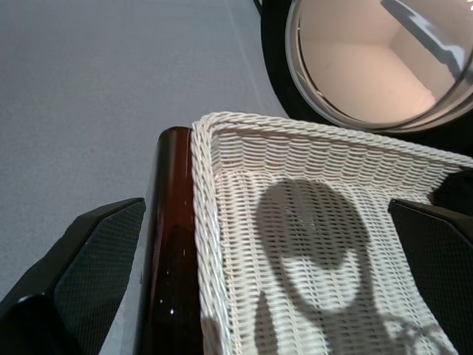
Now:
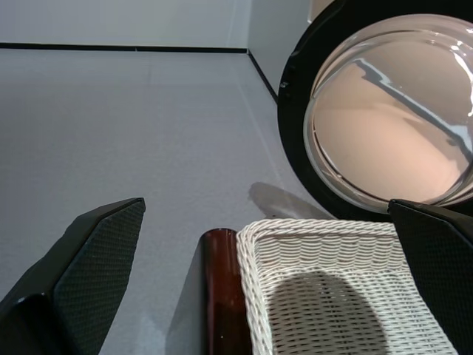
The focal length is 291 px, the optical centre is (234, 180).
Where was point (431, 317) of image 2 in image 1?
[393, 233]
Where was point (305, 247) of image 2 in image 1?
[271, 149]
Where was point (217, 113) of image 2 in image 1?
[203, 36]
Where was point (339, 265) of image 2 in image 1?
[307, 174]
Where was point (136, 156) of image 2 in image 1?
[109, 74]
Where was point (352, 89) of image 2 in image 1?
out of view
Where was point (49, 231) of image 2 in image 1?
[10, 144]
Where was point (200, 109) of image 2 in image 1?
[184, 31]
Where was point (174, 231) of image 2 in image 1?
[146, 153]
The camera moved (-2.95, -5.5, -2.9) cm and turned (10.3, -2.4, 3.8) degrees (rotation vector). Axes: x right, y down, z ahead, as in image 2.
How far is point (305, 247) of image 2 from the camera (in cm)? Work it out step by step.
In image 1: (271, 149)
Lens distortion: small
Without the rotation = (271, 149) rotated by (-10.3, 2.4, -3.8) degrees = (283, 199)
Parallax in y = 199 − 247 = -48 px
Pixels from centre = 199 − 180 = 19 px
Depth = (focal length × move down − pixels from centre × move ahead) / parallax = (291 × (-5.5) − 19 × (-2.9)) / (-48) = (-1600.5 − (-55.1)) / (-48) = -1545.4 / (-48) = 32.2 cm
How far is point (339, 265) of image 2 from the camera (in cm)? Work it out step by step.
In image 1: (307, 174)
Lens distortion: small
Without the rotation = (307, 174) rotated by (-10.3, 2.4, -3.8) degrees = (322, 222)
Parallax in y = 222 − 265 = -43 px
Pixels from centre = 222 − 180 = 42 px
Depth = (focal length × move down − pixels from centre × move ahead) / parallax = (291 × (-5.5) − 42 × (-2.9)) / (-43) = (-1600.5 − (-121.8)) / (-43) = -1478.7 / (-43) = 34.4 cm
